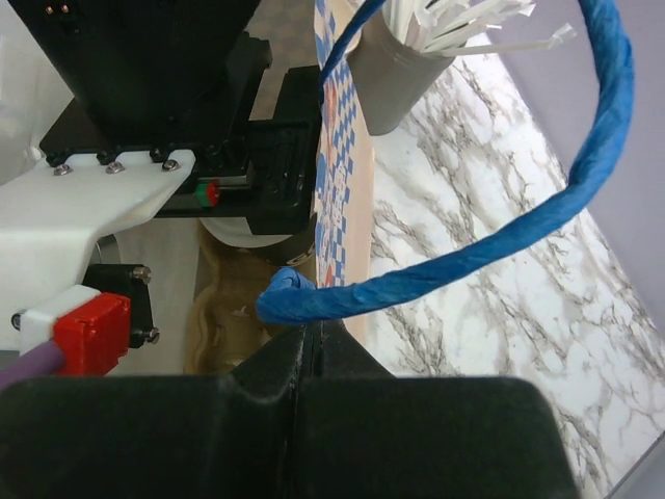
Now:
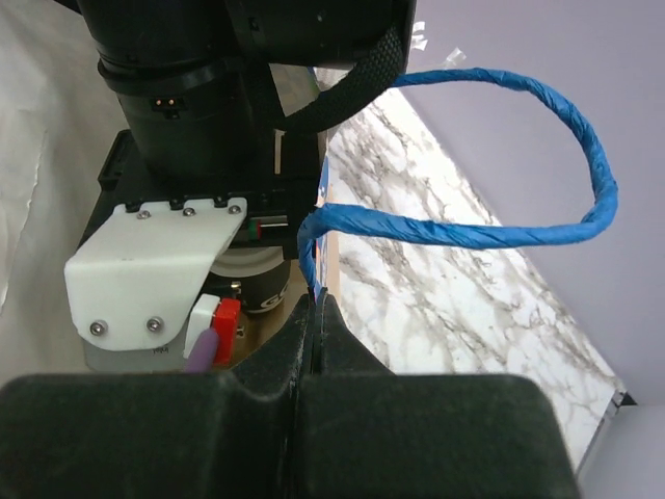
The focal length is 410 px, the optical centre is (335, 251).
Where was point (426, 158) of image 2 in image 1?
[514, 130]
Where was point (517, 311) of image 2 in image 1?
[589, 305]
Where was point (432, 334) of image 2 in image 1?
[491, 317]
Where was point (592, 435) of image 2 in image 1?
[650, 445]
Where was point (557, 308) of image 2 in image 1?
[636, 308]
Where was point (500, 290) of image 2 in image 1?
[572, 281]
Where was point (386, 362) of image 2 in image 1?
[438, 340]
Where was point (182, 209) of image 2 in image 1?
moved
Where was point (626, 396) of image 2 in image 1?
out of view
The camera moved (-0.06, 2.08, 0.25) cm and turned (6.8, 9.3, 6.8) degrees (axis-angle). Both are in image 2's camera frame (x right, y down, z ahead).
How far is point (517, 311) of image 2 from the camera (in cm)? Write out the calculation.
Same point in image 1: (589, 305)
Lens distortion: small
Without the rotation = (589, 305) rotated by (-6.8, -9.3, -6.8) degrees = (515, 324)
Parallax in y = 324 - 311 = 13 px
Pixels from centre = 324 - 251 = 73 px
Depth = (focal length × move down - pixels from centre × move ahead) / parallax = (410 × 2.08 - 73 × 0.25) / 13 = (852.8 - 18.25) / 13 = 834.55 / 13 = 64.2 cm
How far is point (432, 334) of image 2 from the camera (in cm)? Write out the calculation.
Same point in image 1: (491, 317)
Lens distortion: small
Without the rotation = (491, 317) rotated by (-6.8, -9.3, -6.8) degrees = (431, 349)
Parallax in y = 349 - 334 = 15 px
Pixels from centre = 349 - 251 = 98 px
Depth = (focal length × move down - pixels from centre × move ahead) / parallax = (410 × 2.08 - 98 × 0.25) / 15 = (852.8 - 24.5) / 15 = 828.3 / 15 = 55.2 cm
